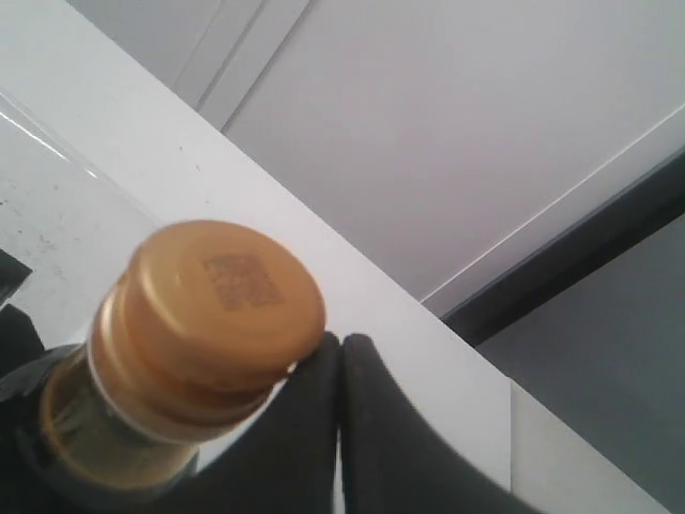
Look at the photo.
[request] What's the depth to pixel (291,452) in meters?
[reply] 0.072 m
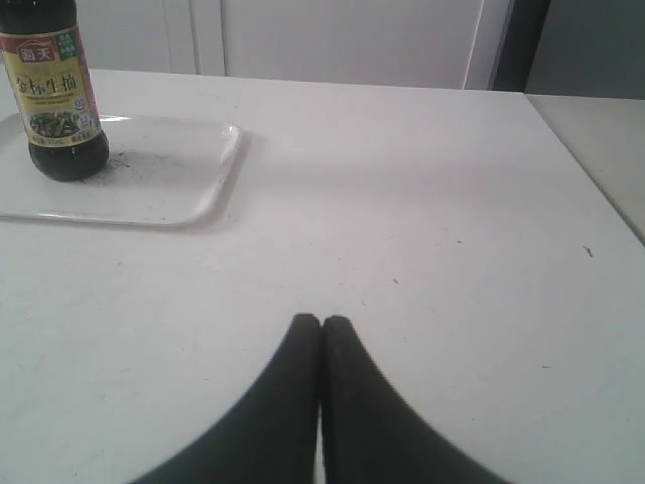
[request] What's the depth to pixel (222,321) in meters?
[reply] 0.333 m
